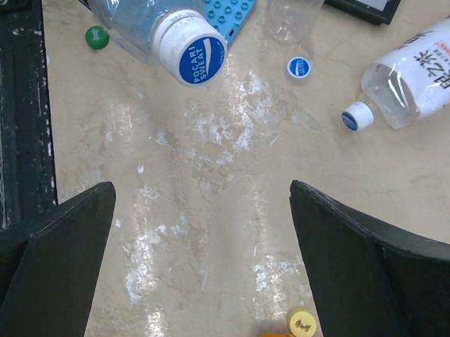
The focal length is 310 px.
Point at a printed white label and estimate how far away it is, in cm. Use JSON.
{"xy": [421, 75], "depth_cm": 32.3}
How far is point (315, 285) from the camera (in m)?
0.12
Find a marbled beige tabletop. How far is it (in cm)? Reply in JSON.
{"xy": [206, 162], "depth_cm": 38.4}
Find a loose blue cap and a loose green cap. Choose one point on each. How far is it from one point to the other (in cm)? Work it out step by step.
Loose blue cap: pixel (299, 67), depth ~ 38.9 cm
Loose green cap: pixel (97, 36), depth ~ 41.0 cm
Gap across the image ~ 26.5 cm
Depth gap = 41.0 - 38.9 = 2.1 cm
Distance = sqrt(gap across the image**2 + depth gap**2) = sqrt(26.5**2 + 2.1**2) = 26.6 cm
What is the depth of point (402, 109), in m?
0.34
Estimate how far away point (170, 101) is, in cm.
40.2
